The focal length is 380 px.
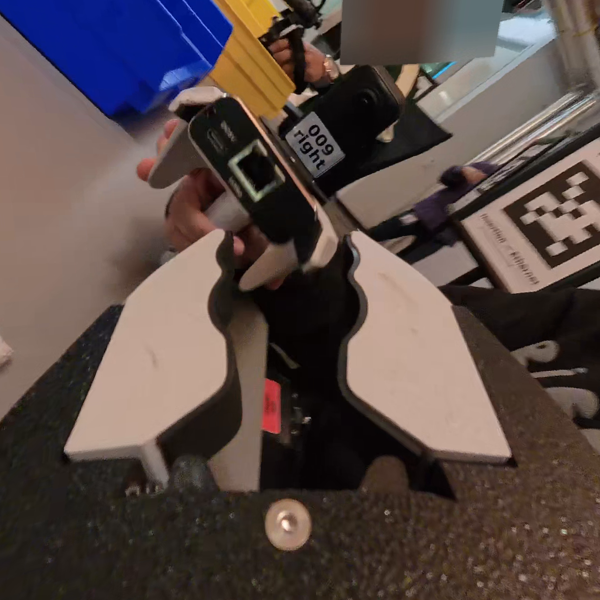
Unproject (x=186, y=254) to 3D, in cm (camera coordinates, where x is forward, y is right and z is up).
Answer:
(10.9, -3.4, 1.4)

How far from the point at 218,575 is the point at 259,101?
72.5 cm

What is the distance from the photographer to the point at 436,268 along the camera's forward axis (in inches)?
115.32

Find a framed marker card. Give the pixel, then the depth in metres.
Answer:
[569,206], 0.651 metres

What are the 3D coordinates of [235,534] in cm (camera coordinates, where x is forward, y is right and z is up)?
(5.1, -0.8, -2.9)

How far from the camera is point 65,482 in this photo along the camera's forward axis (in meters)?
0.059

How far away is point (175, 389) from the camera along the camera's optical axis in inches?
2.85

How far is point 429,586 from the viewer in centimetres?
4.8

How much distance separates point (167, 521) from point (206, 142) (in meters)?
0.112

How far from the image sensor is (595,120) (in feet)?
10.622

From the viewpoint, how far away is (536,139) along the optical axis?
335.4 cm

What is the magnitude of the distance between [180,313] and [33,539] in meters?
0.047

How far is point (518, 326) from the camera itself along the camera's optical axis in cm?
41.4

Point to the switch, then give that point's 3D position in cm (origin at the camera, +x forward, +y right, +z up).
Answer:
(254, 177), at (12.7, -1.6, 4.3)

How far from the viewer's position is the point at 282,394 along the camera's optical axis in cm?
37.1
